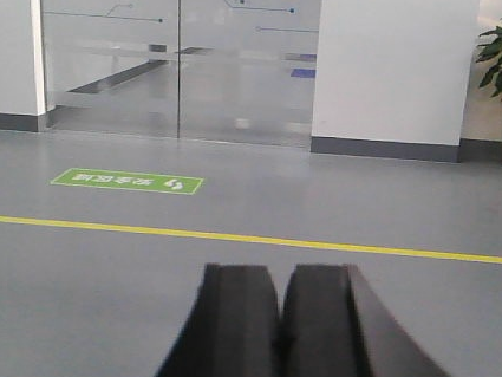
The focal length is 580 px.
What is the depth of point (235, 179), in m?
3.103
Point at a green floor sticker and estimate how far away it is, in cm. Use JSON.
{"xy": [77, 176], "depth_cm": 301.6}
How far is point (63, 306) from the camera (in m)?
1.831
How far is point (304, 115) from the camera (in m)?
3.704
